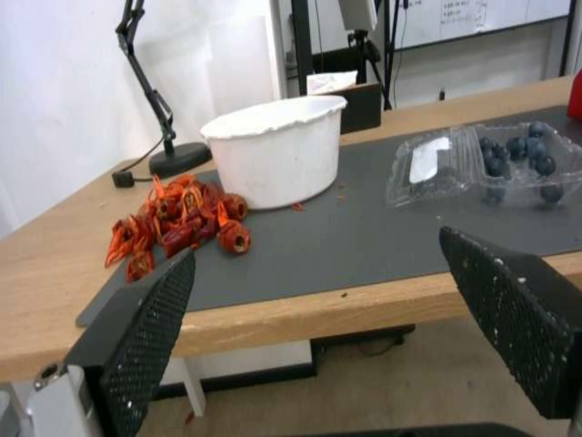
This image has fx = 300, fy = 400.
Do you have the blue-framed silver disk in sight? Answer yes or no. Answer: no
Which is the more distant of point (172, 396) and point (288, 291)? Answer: point (172, 396)
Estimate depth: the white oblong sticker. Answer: 0.399 m
